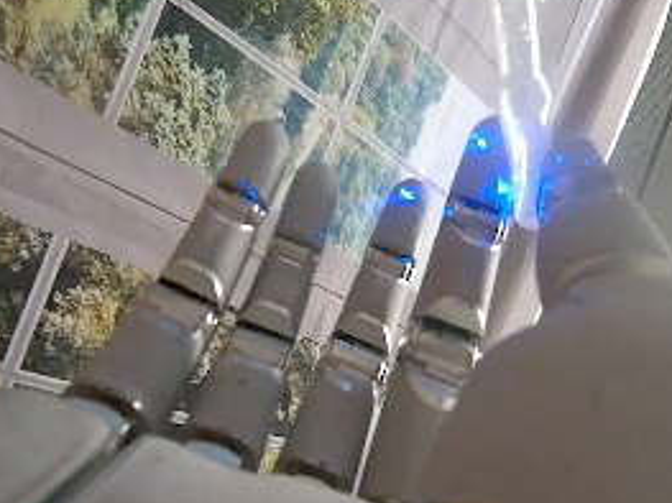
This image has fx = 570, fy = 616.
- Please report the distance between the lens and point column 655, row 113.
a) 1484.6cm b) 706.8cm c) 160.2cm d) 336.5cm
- c)
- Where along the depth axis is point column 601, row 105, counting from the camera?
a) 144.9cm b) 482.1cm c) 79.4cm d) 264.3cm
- c)
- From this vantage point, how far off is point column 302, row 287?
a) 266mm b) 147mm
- b)
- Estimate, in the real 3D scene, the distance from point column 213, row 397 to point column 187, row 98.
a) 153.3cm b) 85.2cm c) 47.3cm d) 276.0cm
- c)
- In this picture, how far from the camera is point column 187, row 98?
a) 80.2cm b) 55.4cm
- b)
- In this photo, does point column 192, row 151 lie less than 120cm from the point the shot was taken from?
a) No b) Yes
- b)
